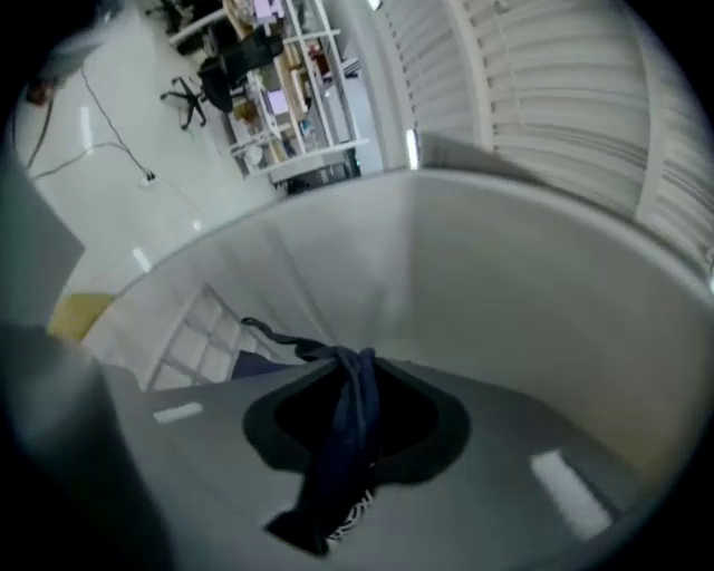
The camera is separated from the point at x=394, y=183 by 11 cm.
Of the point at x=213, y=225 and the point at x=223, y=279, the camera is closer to the point at x=223, y=279.
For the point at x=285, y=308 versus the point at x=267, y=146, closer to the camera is the point at x=285, y=308.
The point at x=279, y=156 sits 212 cm from the camera.
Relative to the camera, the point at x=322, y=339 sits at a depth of 20 cm.
